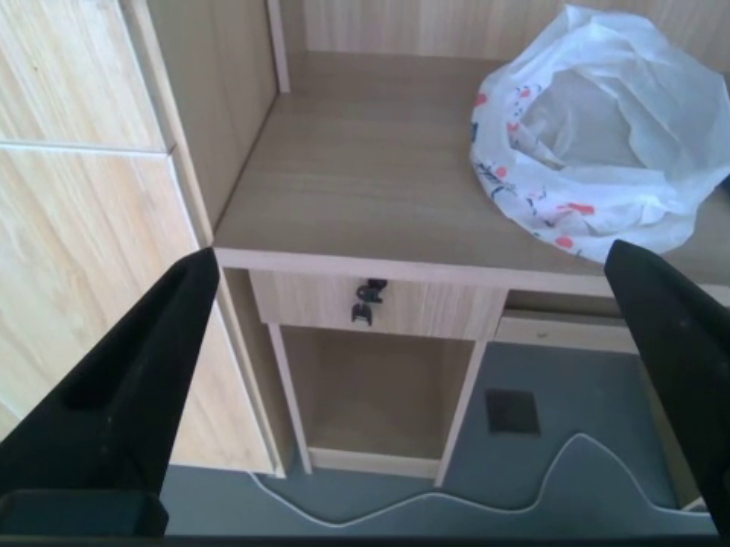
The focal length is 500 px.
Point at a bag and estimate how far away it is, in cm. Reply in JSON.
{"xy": [607, 122], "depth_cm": 64.2}
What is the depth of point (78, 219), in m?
0.499
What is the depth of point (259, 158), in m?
0.610
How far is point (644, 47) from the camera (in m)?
0.589
